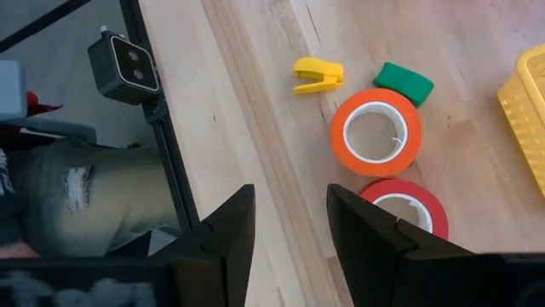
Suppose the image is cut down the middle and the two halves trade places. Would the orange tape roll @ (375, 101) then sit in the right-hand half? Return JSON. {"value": "no"}
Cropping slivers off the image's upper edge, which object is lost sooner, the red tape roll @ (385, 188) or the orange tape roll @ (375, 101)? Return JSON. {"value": "the orange tape roll"}
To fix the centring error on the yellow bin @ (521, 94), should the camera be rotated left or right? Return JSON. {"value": "right"}
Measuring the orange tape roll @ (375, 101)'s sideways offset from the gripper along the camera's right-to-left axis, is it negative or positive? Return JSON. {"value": "negative"}
